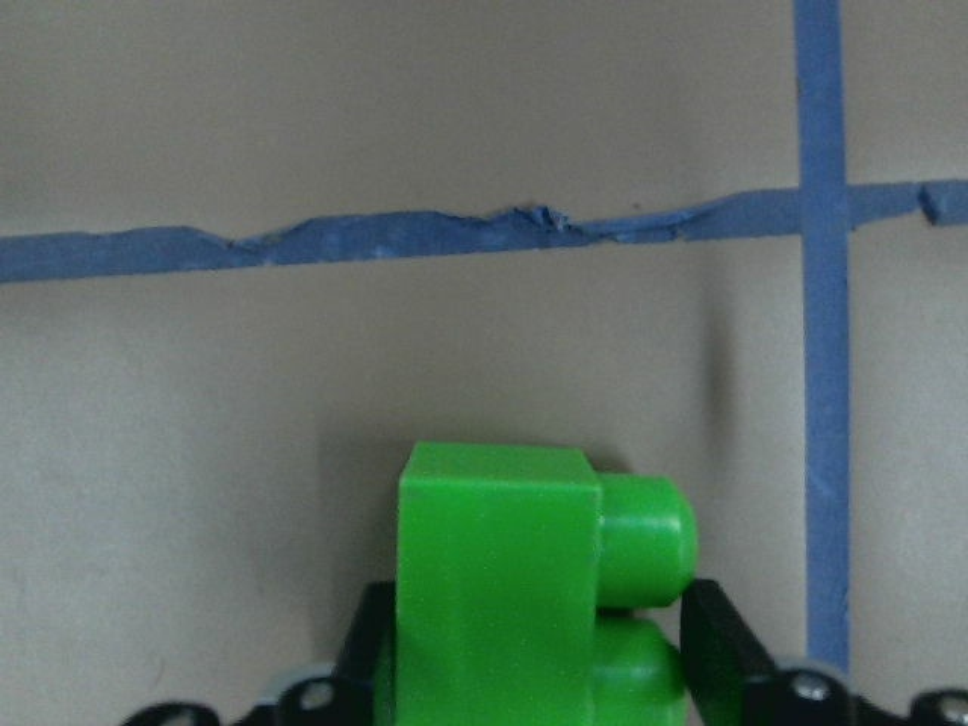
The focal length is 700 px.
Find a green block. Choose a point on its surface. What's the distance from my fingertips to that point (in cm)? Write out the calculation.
Where the fingertips would meet: pixel (540, 621), depth ≈ 16.0 cm
Green block: pixel (522, 540), depth ≈ 12.8 cm
Forward = object depth - fingertip depth = 12.8 - 16.0 = -3.2 cm
Right of the fingertips ≈ -0.5 cm
Down from the fingertips ≈ -2.7 cm
Total distance = √(forward² + right² + down²) = √((-3.2)² + (-0.5)² + (-2.7)²) = 4.2 cm
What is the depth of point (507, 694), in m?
0.132
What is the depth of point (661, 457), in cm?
16.0
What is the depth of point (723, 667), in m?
0.115
